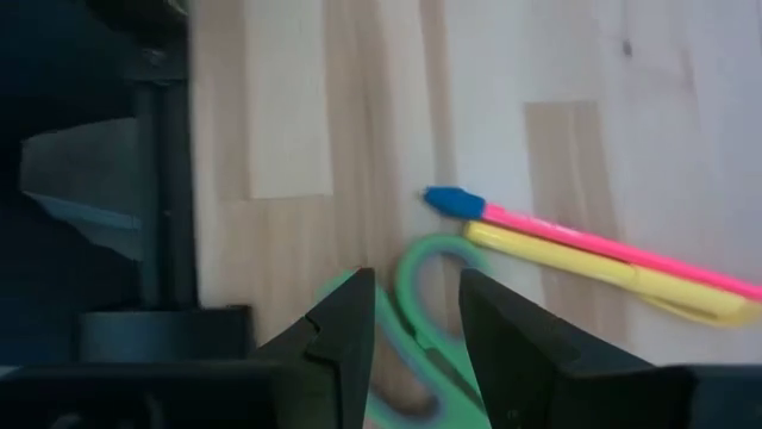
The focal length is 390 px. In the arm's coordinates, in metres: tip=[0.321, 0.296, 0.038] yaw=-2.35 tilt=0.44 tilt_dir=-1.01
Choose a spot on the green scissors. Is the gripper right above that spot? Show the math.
Green scissors: pixel (410, 312)
Going straight down, the gripper lands at: (394, 270)
Offset right in the picture ≈ 0.006 m
Offset up in the picture ≈ -0.018 m
Picture right, in the arm's axes = (cos(yaw), sin(yaw)) = (cos(-2.35), sin(-2.35)) = (-0.703, -0.711)
Picture up, in the arm's axes = (-sin(yaw), cos(yaw)) = (0.711, -0.703)
Move = offset right · picture right + offset up · picture up = 0.006 · (-0.703, -0.711) + (-0.018) · (0.711, -0.703) = (-0.017, 0.008) m
Goal = tip + move = (0.321, 0.296) + (-0.017, 0.008) = (0.304, 0.304) m
Length of the move = √((-0.017)² + 0.008²) = 0.019 m
Lined up (within 0.02 m)? 0.019 < 0.02, so yes
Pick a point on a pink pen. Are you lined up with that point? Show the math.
Pink pen: pixel (597, 248)
Going straight down, the gripper lands at: (394, 270)
Offset right in the picture ≈ 0.090 m
Offset up in the picture ≈ 0.009 m
Picture right, in the arm's axes = (cos(yaw), sin(yaw)) = (cos(-2.35), sin(-2.35)) = (-0.703, -0.711)
Picture up, in the arm's axes = (-sin(yaw), cos(yaw)) = (0.711, -0.703)
Move = offset right · picture right + offset up · picture up = 0.090 · (-0.703, -0.711) + 0.009 · (0.711, -0.703) = (-0.057, -0.070) m
Goal = tip + move = (0.321, 0.296) + (-0.057, -0.070) = (0.264, 0.226) m
Length of the move = √((-0.057)² + (-0.070)²) = 0.090 m
Lined up (within 0.02 m)? 0.090 ≥ 0.02, so no
